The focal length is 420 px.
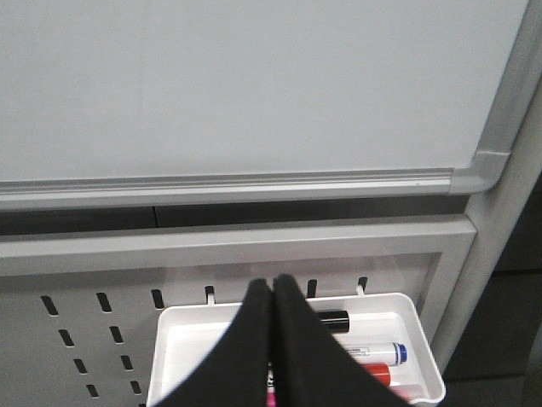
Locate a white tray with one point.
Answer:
(415, 337)

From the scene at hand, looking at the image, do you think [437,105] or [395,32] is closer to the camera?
[395,32]

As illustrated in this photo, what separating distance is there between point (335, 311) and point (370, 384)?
0.28 meters

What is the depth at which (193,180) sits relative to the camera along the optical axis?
9.98 inches

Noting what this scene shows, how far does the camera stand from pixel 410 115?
0.24 m

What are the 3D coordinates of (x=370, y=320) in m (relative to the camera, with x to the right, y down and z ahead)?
(0.080, 0.094, 0.340)

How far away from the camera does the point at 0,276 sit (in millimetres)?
295

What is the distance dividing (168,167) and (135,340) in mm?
196

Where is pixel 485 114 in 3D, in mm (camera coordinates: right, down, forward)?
(127, -52, 247)

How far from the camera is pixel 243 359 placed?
0.07 meters

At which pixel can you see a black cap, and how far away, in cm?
(334, 321), 33.6 cm

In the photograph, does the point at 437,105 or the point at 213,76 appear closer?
the point at 213,76

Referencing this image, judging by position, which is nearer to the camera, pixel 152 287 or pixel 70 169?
pixel 70 169

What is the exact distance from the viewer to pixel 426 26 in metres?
0.21

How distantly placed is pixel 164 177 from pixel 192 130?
0.118 feet

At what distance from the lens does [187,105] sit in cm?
22.6

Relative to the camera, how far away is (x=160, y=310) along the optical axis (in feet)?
1.11

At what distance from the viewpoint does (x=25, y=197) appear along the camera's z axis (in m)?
0.24

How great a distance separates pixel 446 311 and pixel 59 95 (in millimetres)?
323
